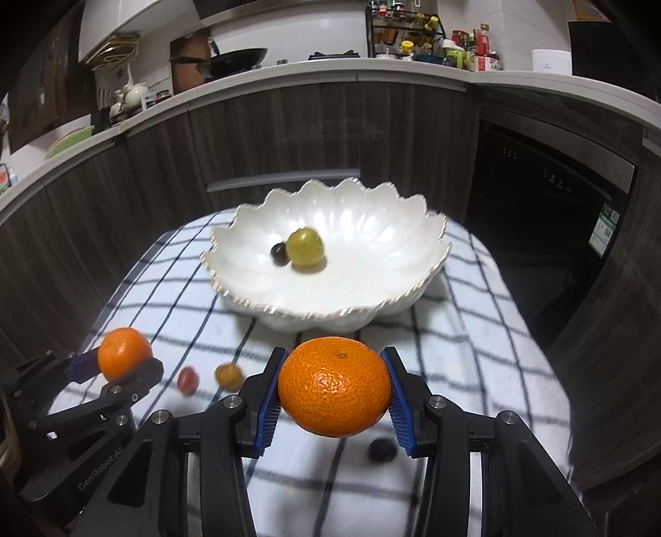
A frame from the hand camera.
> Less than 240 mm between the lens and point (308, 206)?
no
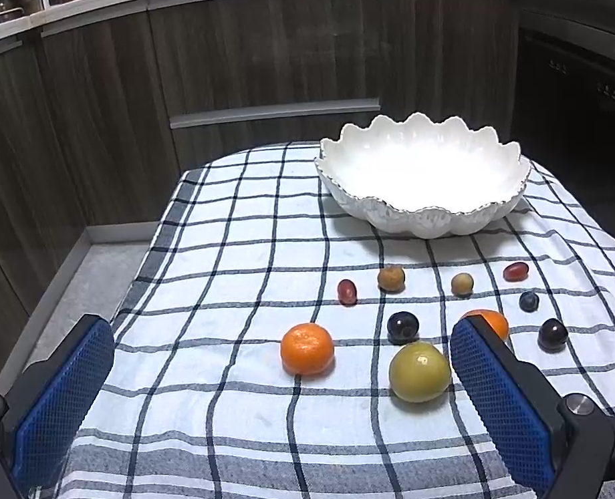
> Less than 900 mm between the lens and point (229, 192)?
yes
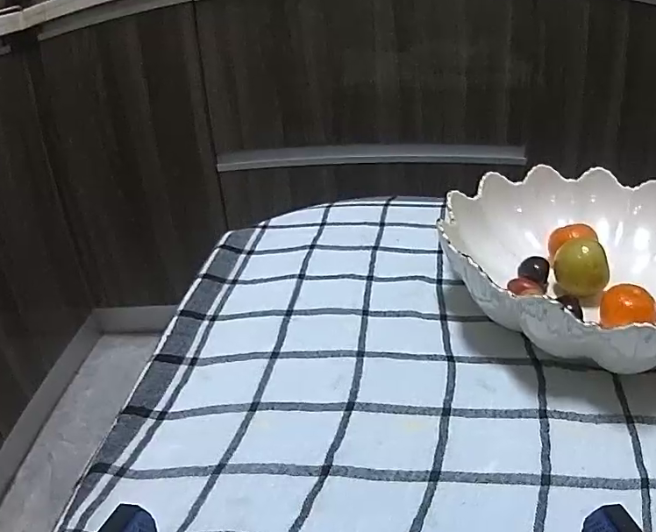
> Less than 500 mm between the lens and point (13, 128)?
no
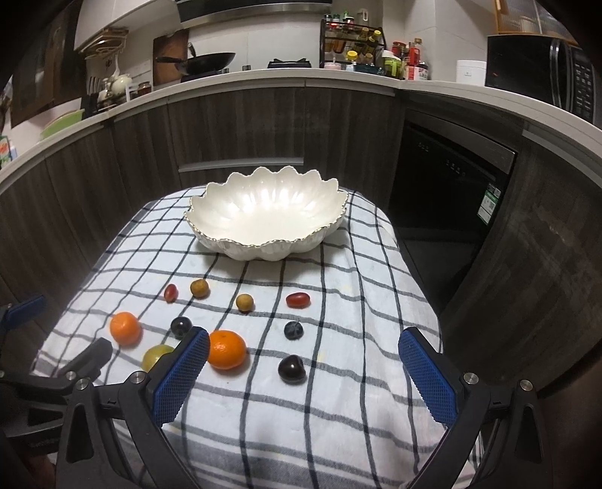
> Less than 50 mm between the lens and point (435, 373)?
no
